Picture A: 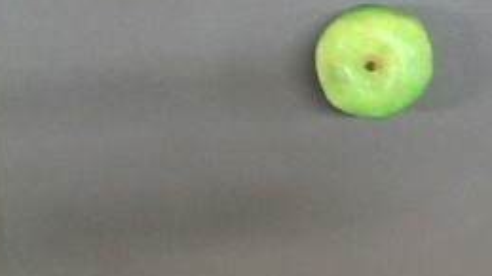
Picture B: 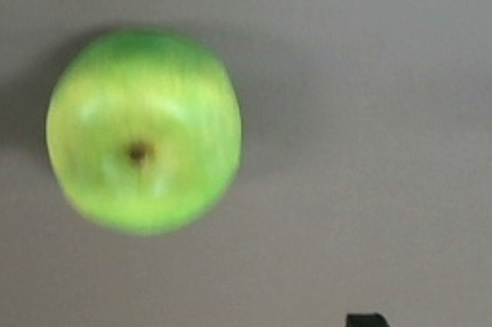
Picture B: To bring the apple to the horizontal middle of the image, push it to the right.
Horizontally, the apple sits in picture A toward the right.
